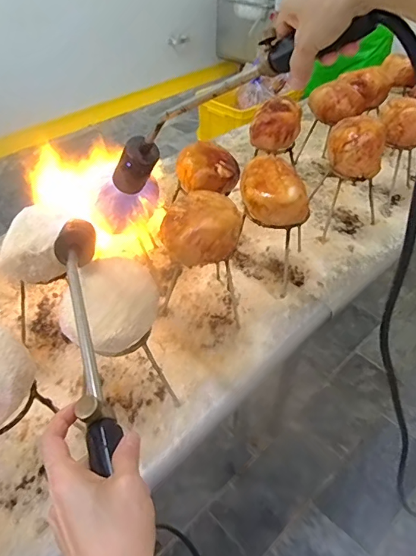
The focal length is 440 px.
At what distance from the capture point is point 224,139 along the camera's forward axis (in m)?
1.412

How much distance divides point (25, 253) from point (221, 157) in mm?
429

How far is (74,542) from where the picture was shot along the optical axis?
0.261 metres

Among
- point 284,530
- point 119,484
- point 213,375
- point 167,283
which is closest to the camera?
point 119,484

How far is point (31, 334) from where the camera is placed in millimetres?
809

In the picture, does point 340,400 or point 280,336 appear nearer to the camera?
point 280,336

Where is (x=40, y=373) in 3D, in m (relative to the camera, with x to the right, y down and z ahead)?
(-0.289, 0.164, 0.749)

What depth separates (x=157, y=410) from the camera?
0.699m

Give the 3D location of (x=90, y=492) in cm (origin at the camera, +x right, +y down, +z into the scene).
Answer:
(-7.3, 13.4, 27.2)

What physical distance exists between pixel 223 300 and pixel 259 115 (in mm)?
424

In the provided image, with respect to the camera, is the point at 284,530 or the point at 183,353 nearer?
the point at 183,353

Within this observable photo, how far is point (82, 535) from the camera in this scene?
0.259 metres

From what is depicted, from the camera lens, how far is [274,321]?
80.7 centimetres

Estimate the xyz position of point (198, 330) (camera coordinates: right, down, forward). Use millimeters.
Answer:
(-18, 97, 805)

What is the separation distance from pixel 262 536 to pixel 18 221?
111.2cm

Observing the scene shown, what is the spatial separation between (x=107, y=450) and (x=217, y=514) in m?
1.131

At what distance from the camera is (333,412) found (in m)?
1.523

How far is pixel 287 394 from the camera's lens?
5.005 feet

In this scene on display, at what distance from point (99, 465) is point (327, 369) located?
4.720 feet

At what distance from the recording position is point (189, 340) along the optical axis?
2.605 feet

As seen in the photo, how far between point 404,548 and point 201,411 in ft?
3.143

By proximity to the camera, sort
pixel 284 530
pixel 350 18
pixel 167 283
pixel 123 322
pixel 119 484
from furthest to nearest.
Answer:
pixel 284 530 → pixel 167 283 → pixel 123 322 → pixel 350 18 → pixel 119 484

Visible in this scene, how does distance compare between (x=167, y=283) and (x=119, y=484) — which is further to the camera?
(x=167, y=283)
